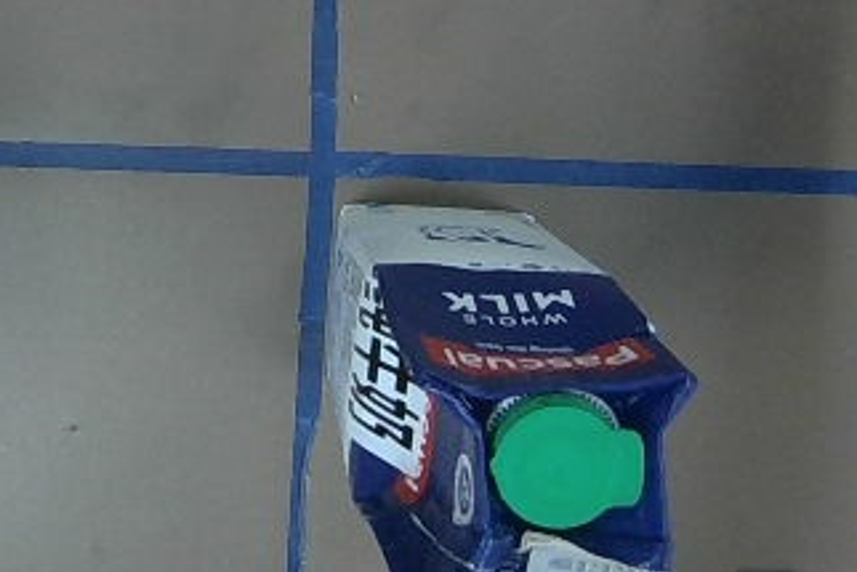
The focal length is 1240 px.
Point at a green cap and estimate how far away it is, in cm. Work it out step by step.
Location: (565, 466)
Edges: (493, 460), (642, 460)
Size in the image = 642 - 493 = 149 px
Actual size ~ 3.5 cm
Distance from the camera = focal length * actual size / size in the image = 1240 * 3.5 / 149 = 29.1 cm
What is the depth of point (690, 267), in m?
0.479
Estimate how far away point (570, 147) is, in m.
0.473
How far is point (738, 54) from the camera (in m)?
0.467
